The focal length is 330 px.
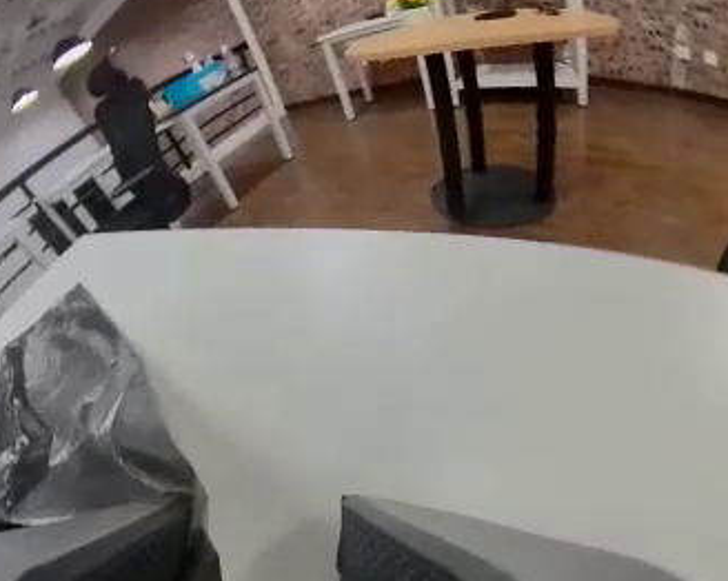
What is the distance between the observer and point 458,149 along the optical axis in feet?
4.348

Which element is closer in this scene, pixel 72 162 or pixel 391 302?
pixel 391 302

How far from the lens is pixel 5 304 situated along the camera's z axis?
162.6cm

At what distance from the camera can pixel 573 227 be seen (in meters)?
1.346

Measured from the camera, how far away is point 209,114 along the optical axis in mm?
3398

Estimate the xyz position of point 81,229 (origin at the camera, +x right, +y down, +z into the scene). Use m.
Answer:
(-2.306, -0.584, 2.147)

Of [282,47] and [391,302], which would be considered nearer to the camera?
[391,302]

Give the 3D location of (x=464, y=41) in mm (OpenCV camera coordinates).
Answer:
(304, -677, 836)

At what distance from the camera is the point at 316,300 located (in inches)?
7.78

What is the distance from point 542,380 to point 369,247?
13.2cm

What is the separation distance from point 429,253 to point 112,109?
1.883 meters

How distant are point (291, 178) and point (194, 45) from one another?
308.6 centimetres

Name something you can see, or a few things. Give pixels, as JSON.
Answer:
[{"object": "bag", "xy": [61, 409]}]

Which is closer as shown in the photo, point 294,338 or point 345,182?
point 294,338

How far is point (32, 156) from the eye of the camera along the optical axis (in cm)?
405.9

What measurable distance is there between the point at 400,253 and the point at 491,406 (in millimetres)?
111

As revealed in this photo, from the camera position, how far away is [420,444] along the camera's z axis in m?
0.124

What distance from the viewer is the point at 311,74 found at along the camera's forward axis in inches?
137.02
